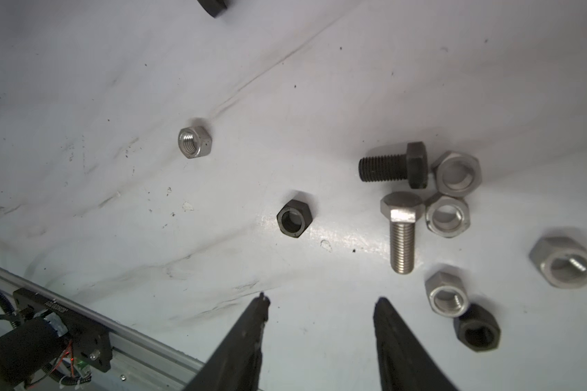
Based on the photo, which is farther from the gripper's fingertips: the black nut at (477, 328) or the dark screw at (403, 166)?
black nut
Judging by the photo, are the gripper fingertips left of the silver nut at (566, 264) or right of it?
left
With the silver nut at (566, 264) as the fixed target, is the black nut at (477, 328) moved down or up in the image?
up
